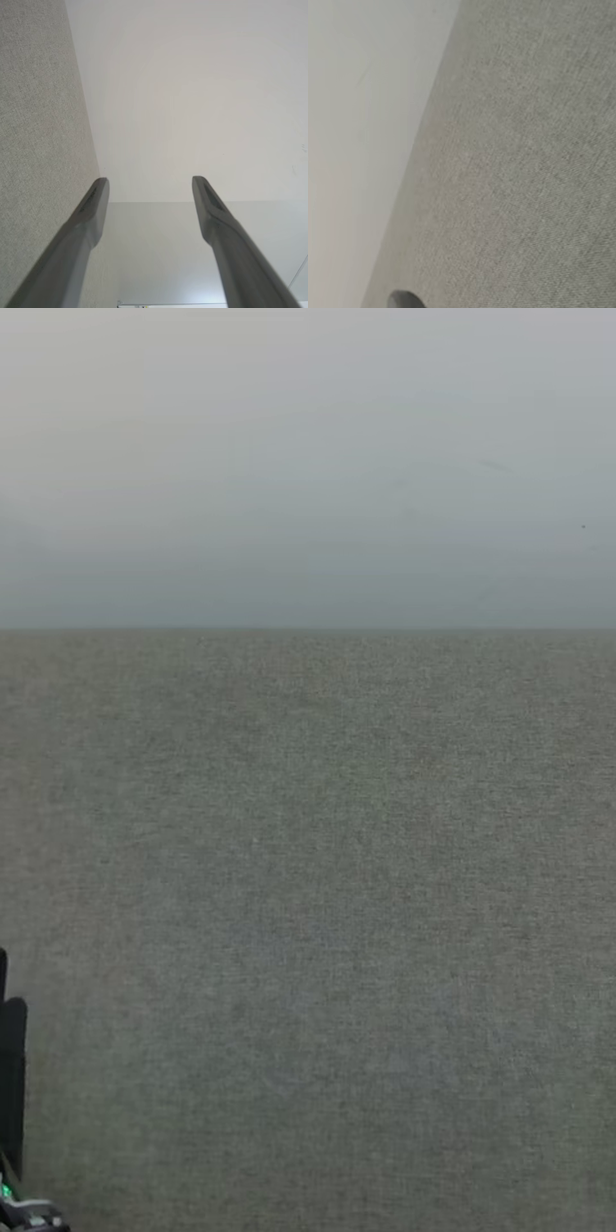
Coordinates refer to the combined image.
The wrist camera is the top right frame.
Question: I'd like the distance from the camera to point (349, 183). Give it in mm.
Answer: The camera is 666 millimetres from point (349, 183).

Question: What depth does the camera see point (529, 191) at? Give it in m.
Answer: Looks like 0.238 metres.

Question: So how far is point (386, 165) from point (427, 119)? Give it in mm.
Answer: Estimated: 277 millimetres.

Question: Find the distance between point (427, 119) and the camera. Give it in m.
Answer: 0.408 metres.

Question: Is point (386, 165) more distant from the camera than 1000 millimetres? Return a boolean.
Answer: false

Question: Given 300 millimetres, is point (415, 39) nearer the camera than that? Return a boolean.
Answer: false

